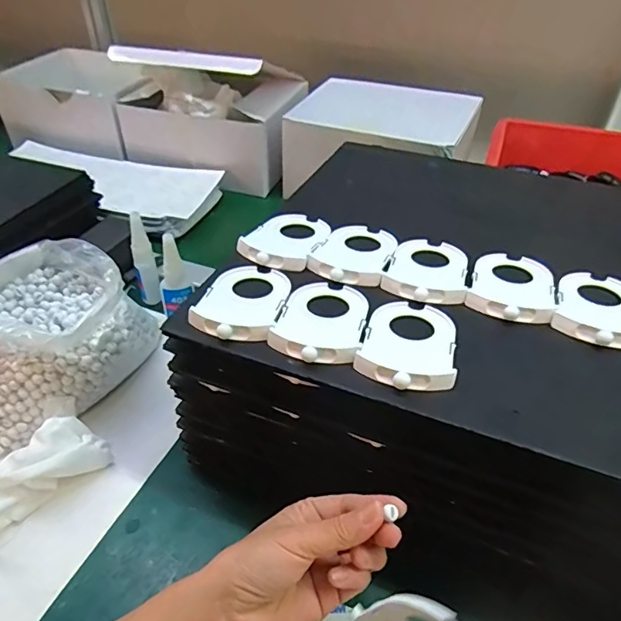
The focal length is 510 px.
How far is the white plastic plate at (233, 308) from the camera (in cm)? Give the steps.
Edge pixels: (191, 305), (284, 305)
Actual size ≈ 6.4 cm
Apparent size = 284 − 191 = 93 px
Depth = focal length × actual size / apparent size = 510 × 6.4 / 93 = 35.1 cm
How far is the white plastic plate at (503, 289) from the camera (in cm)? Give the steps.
Edge pixels: (465, 297), (555, 297)
Actual size ≈ 6.6 cm
Apparent size = 555 − 465 = 90 px
Depth = focal length × actual size / apparent size = 510 × 6.6 / 90 = 37.4 cm
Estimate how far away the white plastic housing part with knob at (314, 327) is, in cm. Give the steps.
Edge pixels: (268, 331), (363, 331)
Actual size ≈ 6.4 cm
Apparent size = 363 − 268 = 95 px
Depth = focal length × actual size / apparent size = 510 × 6.4 / 95 = 34.4 cm
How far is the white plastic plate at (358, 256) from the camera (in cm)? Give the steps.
Edge pixels: (308, 255), (391, 255)
Actual size ≈ 6.5 cm
Apparent size = 391 − 308 = 83 px
Depth = focal length × actual size / apparent size = 510 × 6.5 / 83 = 39.9 cm
